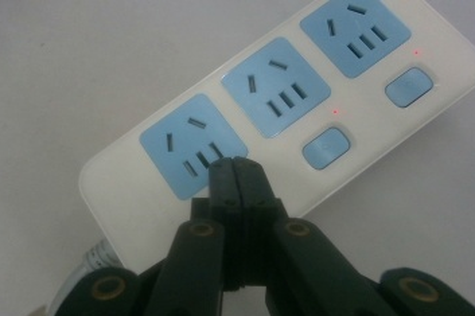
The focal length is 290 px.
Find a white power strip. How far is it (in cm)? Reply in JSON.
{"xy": [331, 90], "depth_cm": 11.8}
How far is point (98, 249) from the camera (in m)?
0.124
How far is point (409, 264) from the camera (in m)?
0.130
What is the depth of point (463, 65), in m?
0.116
